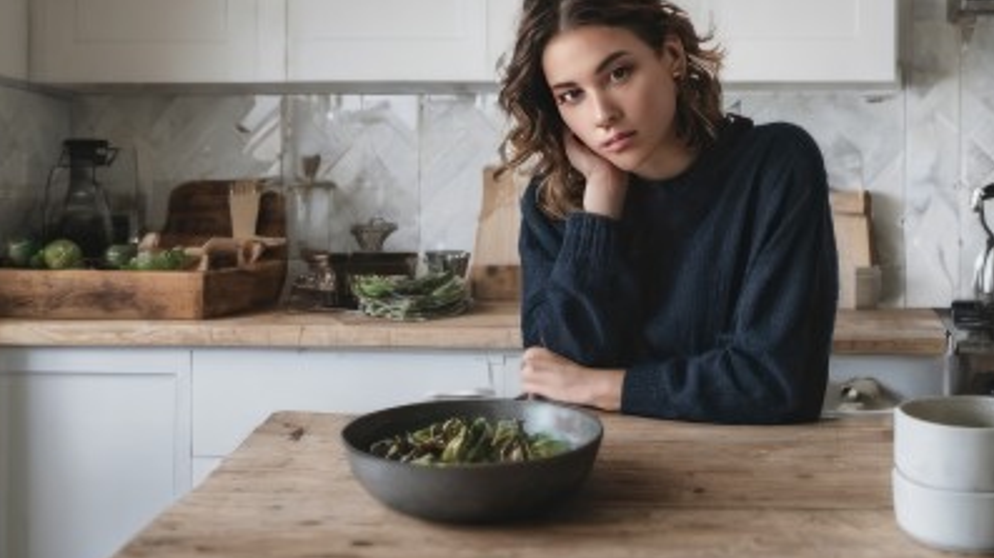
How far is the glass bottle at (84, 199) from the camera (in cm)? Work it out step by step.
Edges: (88, 138), (87, 258)
True size ≈ 31.0 cm
Size in pixels = sqrt((88 - 87)^2 + (258 - 138)^2) = 120 px
Focal length ≈ 1130 px
Depth = focal length * true size / size in pixels = 1130 * 31.0 / 120 = 291.9 cm
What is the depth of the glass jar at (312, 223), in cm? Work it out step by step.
Edges: (311, 180), (311, 252)
True size ≈ 20.6 cm
Size in pixels = 252 - 180 = 72 px
Depth = focal length * true size / size in pixels = 1130 * 20.6 / 72 = 323.3 cm
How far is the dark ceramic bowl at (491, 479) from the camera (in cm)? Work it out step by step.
Edges: (342, 447), (603, 440)
True size ≈ 24.0 cm
Size in pixels = sqrt((603 - 342)^2 + (447 - 440)^2) = 261 px
Depth = focal length * true size / size in pixels = 1130 * 24.0 / 261 = 103.9 cm
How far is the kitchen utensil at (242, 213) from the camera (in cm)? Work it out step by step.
Edges: (244, 180), (244, 240)
True size ≈ 16.5 cm
Size in pixels = 240 - 180 = 60 px
Depth = focal length * true size / size in pixels = 1130 * 16.5 / 60 = 310.8 cm
